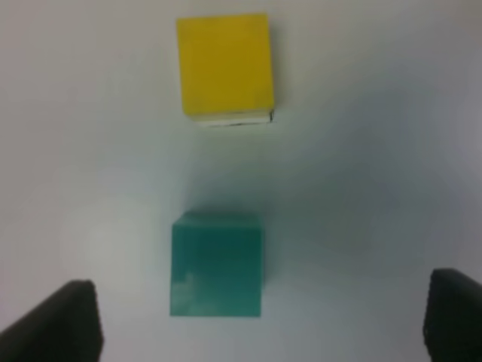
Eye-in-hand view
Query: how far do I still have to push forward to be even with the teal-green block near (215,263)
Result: 6.7 cm
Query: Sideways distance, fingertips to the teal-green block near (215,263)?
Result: 1.4 cm left
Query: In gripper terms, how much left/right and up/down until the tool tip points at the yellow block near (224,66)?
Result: 1.0 cm left; 4.6 cm up
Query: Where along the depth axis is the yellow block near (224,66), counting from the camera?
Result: 19.3 cm
